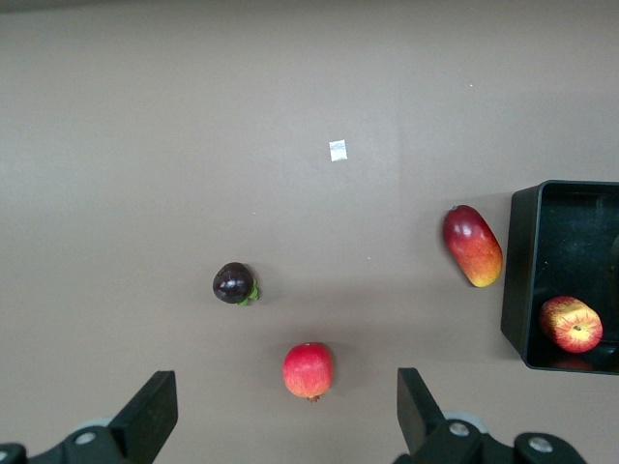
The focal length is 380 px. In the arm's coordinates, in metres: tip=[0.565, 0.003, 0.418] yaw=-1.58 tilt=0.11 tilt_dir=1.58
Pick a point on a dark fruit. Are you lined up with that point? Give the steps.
Dark fruit: pixel (235, 287)
Going straight down, the gripper lands at: (335, 251)
Error right in the image ≈ -0.145 m
Error up in the image ≈ -0.046 m
Image right, in the arm's axes = (cos(yaw), sin(yaw)) = (cos(-1.58), sin(-1.58)) = (-0.009, -1.000)
Image up, in the arm's axes = (-sin(yaw), cos(yaw)) = (1.000, -0.009)
Move = error right × image right + error up × image up = -0.145 × (-0.009, -1.000) + (-0.046) × (1.000, -0.009) = (-0.045, 0.145) m
Goal = tip + move = (0.565, 0.003) + (-0.045, 0.145) = (0.520, 0.148) m
Distance to move = √((-0.045)² + 0.145²) = 0.152 m
Lined up (within 0.02 m)? 0.152 ≥ 0.02, so no
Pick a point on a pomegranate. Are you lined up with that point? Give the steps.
Pomegranate: pixel (308, 366)
Going straight down, the gripper lands at: (335, 251)
Error right in the image ≈ -0.039 m
Error up in the image ≈ -0.158 m
Image right, in the arm's axes = (cos(yaw), sin(yaw)) = (cos(-1.58), sin(-1.58)) = (-0.009, -1.000)
Image up, in the arm's axes = (-sin(yaw), cos(yaw)) = (1.000, -0.009)
Move = error right × image right + error up × image up = -0.039 × (-0.009, -1.000) + (-0.158) × (1.000, -0.009) = (-0.158, 0.040) m
Goal = tip + move = (0.565, 0.003) + (-0.158, 0.040) = (0.407, 0.043) m
Distance to move = √((-0.158)² + 0.040²) = 0.163 m
Lined up (within 0.02 m)? 0.163 ≥ 0.02, so no
